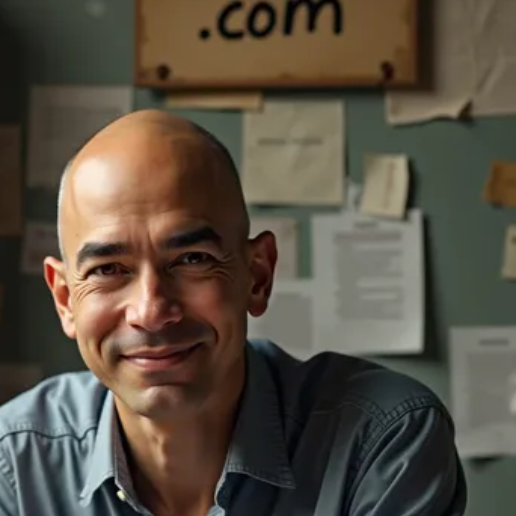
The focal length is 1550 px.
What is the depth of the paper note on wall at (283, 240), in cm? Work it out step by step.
Edges: (275, 214), (275, 280)
True size ≈ 13.4 cm
Size in the image = 280 - 214 = 66 px
Distance = focal length · true size / size in the image = 1550 · 13.4 / 66 = 314.7 cm
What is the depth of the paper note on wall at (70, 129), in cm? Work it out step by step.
Edges: (28, 109), (132, 109)
True size ≈ 21.1 cm
Size in the image = 132 - 28 = 104 px
Distance = focal length · true size / size in the image = 1550 · 21.1 / 104 = 314.5 cm
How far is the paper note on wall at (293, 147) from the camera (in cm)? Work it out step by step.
Edges: (293, 100), (293, 207)
True size ≈ 21.3 cm
Size in the image = 207 - 100 = 107 px
Distance = focal length · true size / size in the image = 1550 · 21.3 / 107 = 308.6 cm
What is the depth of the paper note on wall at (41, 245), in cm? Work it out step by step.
Edges: (39, 221), (39, 276)
True size ≈ 11.2 cm
Size in the image = 276 - 221 = 55 px
Distance = focal length · true size / size in the image = 1550 · 11.2 / 55 = 315.6 cm
